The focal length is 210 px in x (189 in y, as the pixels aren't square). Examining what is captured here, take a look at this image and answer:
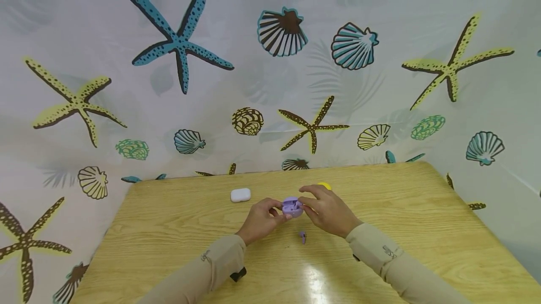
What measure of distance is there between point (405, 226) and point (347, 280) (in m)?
0.225

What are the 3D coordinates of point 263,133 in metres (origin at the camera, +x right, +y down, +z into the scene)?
(-0.016, -0.057, 0.589)

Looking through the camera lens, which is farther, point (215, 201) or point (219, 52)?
point (215, 201)

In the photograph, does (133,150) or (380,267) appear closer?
(380,267)

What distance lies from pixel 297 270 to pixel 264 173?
1.067 ft

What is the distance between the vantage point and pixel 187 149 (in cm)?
59.8

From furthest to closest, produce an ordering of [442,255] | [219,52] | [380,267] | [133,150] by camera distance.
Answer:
1. [133,150]
2. [442,255]
3. [219,52]
4. [380,267]

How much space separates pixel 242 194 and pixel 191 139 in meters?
0.228

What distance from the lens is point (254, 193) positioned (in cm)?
64.3

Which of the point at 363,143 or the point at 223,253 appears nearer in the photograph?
the point at 223,253

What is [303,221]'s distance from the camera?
563 millimetres

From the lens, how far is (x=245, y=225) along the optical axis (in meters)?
0.440

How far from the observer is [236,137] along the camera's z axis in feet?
1.945

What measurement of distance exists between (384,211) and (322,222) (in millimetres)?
275

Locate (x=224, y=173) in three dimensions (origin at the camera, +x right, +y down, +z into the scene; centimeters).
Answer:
(-14.9, 8.0, 70.6)

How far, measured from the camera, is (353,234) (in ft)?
1.224

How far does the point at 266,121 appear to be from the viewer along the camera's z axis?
558mm

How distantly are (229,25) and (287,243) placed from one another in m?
0.537

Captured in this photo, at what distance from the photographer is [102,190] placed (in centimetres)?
56.8

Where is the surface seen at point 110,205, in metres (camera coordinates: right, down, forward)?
(-0.444, 0.167, 0.595)

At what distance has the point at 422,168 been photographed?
697 millimetres

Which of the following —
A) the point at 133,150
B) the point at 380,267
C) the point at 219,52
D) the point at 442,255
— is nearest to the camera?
the point at 380,267

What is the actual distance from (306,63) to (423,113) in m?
0.363
